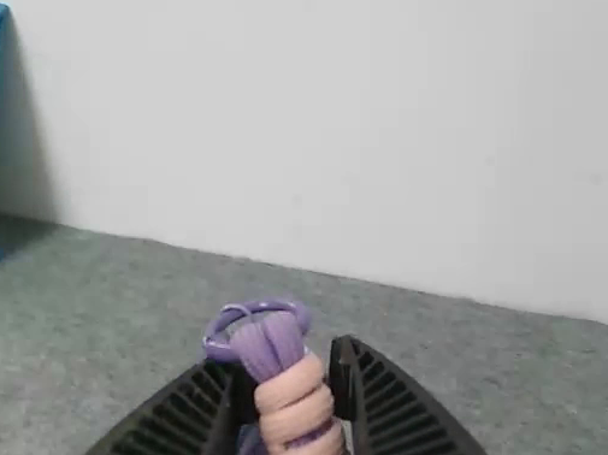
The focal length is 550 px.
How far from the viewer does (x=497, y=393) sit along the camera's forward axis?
0.348 meters

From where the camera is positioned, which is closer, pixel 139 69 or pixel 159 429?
pixel 159 429

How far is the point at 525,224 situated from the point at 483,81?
0.131 meters

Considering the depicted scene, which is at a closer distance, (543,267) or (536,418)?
(536,418)

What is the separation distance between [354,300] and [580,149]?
7.85 inches

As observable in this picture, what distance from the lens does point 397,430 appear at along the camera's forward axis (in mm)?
94

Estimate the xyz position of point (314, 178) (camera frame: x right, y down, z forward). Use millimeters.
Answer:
(10, -43, 487)

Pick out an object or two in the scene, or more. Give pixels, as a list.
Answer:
- pink coiled cord (299,435)

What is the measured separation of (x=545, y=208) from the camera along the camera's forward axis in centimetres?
44.3

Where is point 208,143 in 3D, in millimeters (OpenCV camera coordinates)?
(-86, -75, 491)

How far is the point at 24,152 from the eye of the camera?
1.773ft

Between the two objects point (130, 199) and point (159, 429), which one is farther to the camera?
point (130, 199)

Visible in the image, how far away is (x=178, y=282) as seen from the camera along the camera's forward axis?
1.440 feet

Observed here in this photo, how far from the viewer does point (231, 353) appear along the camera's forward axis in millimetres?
114

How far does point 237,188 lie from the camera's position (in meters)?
0.510

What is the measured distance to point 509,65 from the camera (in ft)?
1.256

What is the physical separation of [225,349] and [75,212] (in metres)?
0.499

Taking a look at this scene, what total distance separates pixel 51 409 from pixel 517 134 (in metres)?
0.377
